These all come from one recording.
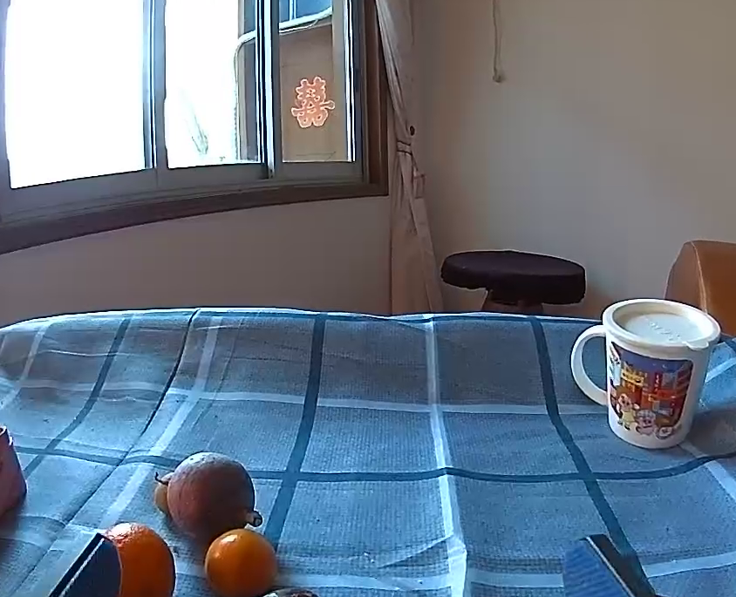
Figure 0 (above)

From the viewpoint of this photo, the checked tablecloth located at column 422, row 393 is 17.8 inches away.
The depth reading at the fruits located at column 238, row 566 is 8.6 inches.
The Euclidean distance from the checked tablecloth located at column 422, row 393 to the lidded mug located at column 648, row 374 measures 7.5 inches.
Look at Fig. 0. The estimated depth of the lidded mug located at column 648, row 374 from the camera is 13.9 inches.
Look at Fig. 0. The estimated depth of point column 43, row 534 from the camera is 10.2 inches.
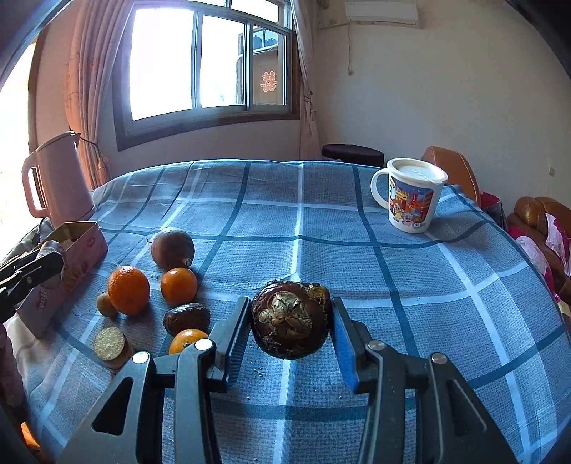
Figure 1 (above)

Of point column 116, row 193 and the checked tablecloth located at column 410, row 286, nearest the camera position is the checked tablecloth located at column 410, row 286.
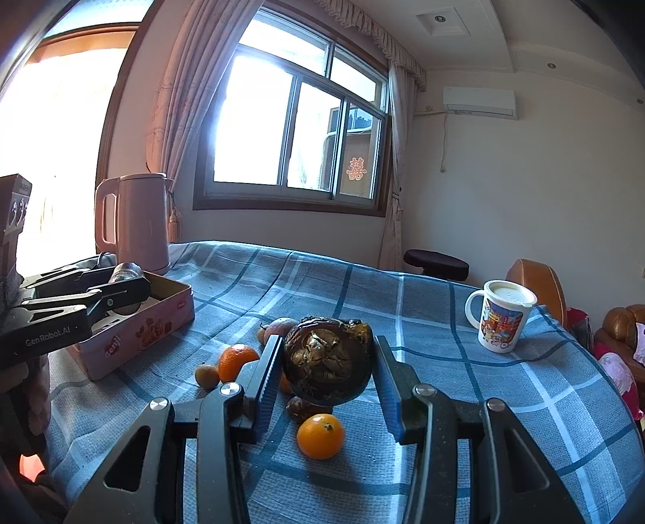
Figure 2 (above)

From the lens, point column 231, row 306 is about 15.0 inches away.
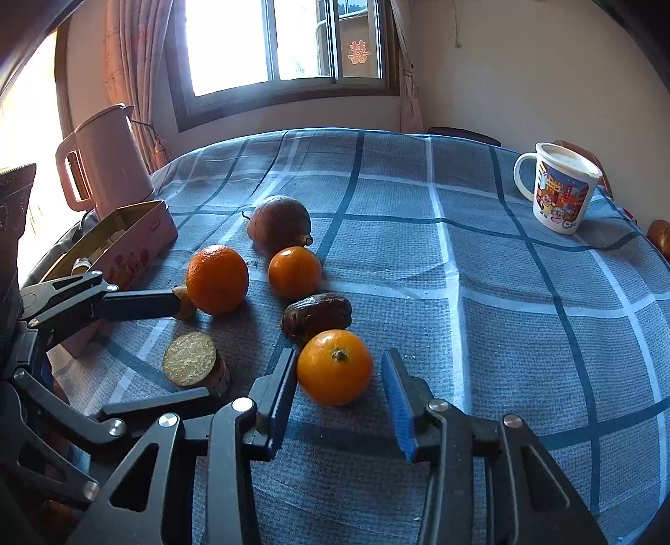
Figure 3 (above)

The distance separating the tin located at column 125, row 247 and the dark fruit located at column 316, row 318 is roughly 8.7 inches.
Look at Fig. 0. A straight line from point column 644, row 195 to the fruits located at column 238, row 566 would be 94.5 inches long.
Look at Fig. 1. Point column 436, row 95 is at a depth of 54.3 inches.
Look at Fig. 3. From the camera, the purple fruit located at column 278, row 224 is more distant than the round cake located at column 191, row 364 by 2.8 inches.
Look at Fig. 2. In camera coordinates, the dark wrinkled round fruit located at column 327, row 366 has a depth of 3.8 inches.
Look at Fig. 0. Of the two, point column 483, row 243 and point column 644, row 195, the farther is point column 483, row 243.
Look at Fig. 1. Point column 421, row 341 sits 6.0 inches from the camera.
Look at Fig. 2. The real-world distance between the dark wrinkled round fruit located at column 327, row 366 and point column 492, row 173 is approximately 100.1 inches.
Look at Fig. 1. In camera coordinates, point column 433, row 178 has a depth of 9.3 inches.
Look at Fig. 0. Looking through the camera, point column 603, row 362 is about 17.1 inches away.
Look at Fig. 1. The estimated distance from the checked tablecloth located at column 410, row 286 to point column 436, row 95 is 91.3 inches.
